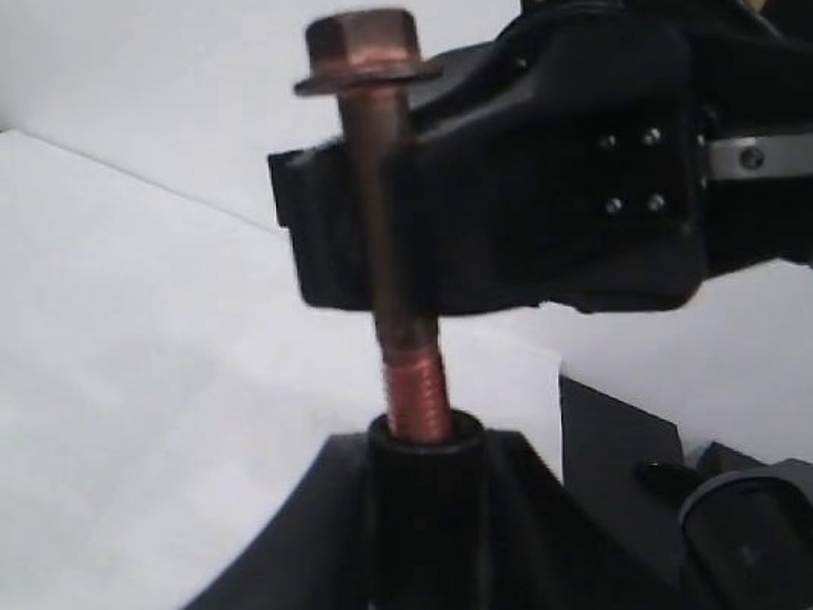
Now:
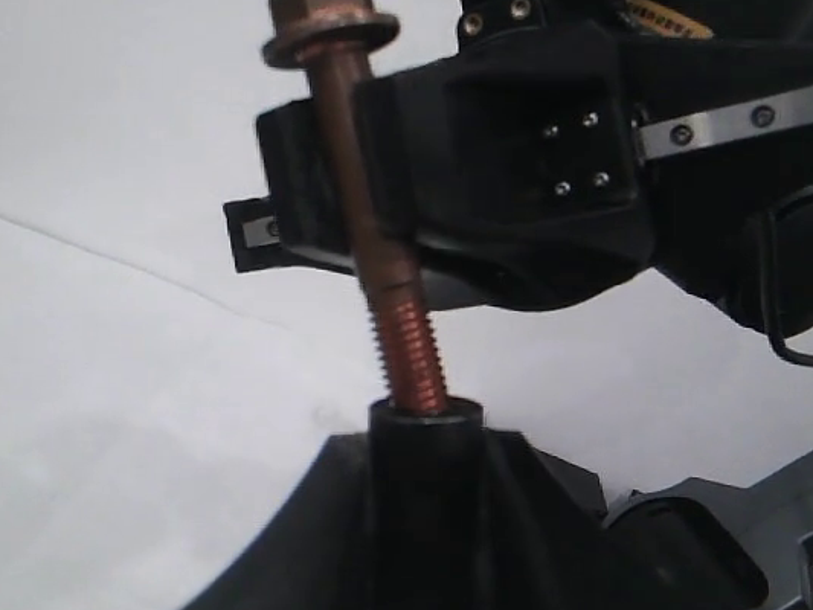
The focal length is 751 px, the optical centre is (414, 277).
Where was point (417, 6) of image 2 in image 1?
out of view
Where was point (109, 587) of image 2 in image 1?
[209, 550]
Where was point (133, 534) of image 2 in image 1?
[231, 497]
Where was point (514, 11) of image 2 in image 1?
moved
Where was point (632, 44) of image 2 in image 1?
moved
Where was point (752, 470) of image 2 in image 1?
out of view
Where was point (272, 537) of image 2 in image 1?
on the gripper
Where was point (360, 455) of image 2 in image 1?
on the gripper
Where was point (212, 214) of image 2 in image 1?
hidden
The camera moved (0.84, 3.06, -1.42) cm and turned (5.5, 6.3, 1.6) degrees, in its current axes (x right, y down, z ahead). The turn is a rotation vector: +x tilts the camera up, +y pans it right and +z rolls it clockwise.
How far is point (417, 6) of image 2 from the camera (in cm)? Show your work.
Match in image 1: out of view, so can't triangulate
Depth: about 57.6 cm
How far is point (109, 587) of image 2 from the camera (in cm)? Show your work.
Match in image 1: (209, 550)
Lens distortion: small
Without the rotation = (209, 550) rotated by (-5.5, -6.3, -1.6) degrees = (116, 655)
Disparity in y = 655 - 587 = 68 px
Pixels from centre = 655 - 277 = 378 px
Depth = (focal length * move down - pixels from centre * move ahead) / disparity = (751 * 3.06 - 378 * (-1.42)) / 68 = (2298.06 - (-536.76)) / 68 = 2834.82 / 68 = 41.7 cm
